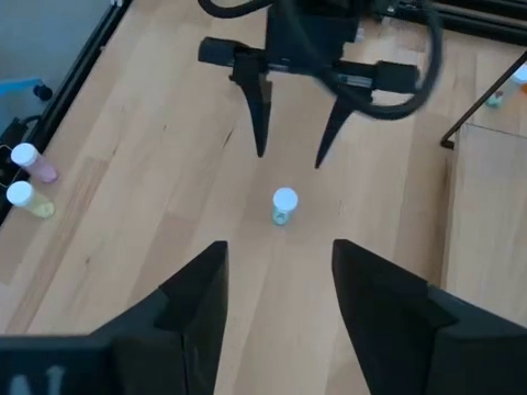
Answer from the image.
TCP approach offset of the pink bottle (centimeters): 29.5
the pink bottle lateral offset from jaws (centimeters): left 26.7
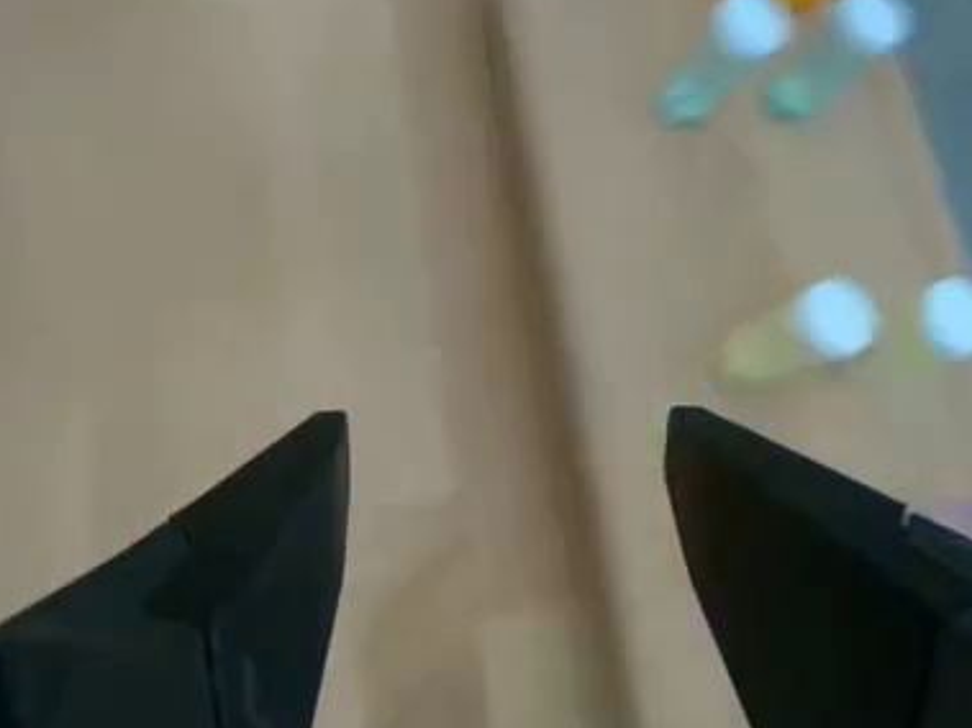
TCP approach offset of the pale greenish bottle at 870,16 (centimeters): 24.3
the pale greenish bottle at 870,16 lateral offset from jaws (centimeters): right 15.8
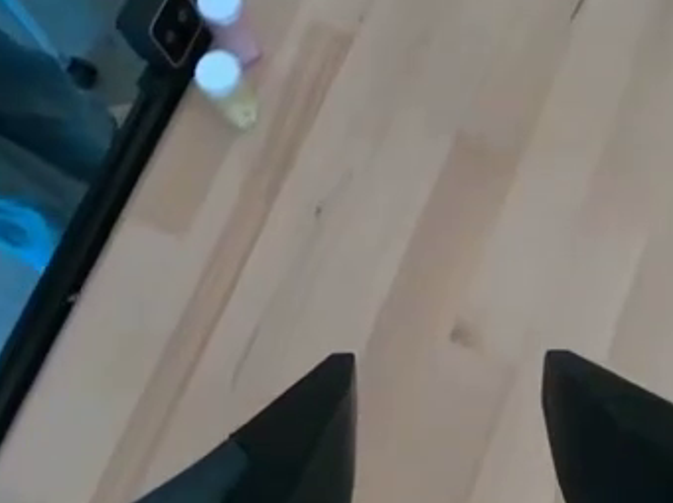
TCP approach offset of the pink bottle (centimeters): 33.0
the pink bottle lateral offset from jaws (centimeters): left 12.0
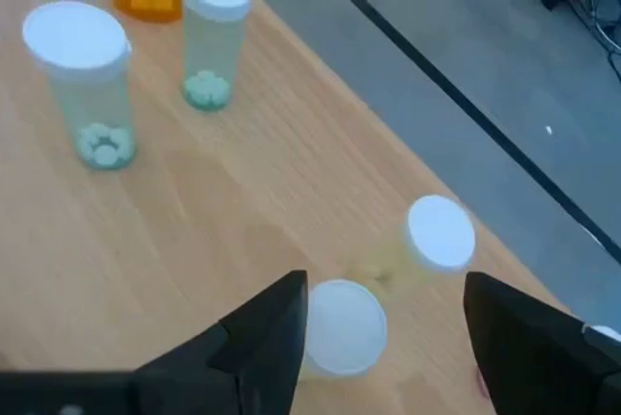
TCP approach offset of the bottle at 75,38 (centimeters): 3.4
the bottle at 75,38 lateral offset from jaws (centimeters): left 9.0
